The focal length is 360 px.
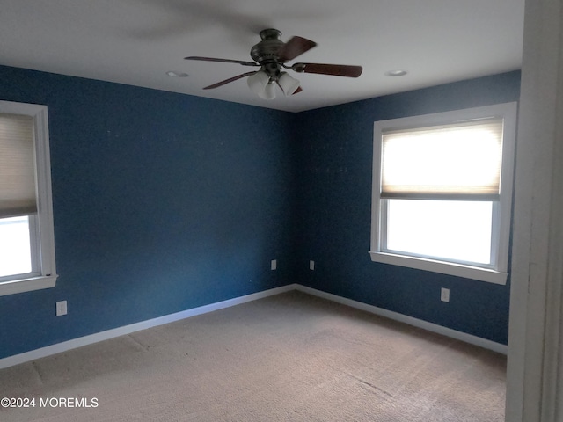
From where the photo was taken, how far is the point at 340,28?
2125 mm

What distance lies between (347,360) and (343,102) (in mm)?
2752

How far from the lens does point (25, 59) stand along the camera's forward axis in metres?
2.64

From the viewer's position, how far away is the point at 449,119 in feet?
10.9

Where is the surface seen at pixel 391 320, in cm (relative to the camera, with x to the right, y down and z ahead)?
(117, 117, 385)

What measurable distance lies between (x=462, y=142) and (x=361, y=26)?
1733mm

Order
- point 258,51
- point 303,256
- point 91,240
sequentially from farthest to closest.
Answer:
point 303,256
point 91,240
point 258,51

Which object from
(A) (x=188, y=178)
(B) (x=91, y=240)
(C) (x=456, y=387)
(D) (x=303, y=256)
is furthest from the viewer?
(D) (x=303, y=256)

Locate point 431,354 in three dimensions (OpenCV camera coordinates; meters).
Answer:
(1.29, 1.24, 3.10)

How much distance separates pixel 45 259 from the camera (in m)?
3.02

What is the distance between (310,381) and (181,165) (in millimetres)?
2414

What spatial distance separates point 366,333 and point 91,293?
2.62 metres

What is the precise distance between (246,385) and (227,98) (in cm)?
286

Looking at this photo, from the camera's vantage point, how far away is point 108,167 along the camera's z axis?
10.8 feet

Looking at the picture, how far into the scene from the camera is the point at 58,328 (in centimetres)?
312

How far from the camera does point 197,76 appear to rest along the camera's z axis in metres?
3.08

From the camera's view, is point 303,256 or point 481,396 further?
point 303,256

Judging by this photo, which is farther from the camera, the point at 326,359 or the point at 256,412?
the point at 326,359

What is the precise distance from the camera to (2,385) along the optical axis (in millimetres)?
2627

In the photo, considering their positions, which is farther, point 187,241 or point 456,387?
point 187,241

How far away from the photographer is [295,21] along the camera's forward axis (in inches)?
80.1

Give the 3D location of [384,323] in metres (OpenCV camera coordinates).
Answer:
(1.08, 1.18, 3.78)

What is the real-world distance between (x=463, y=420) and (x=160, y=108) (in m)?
3.58
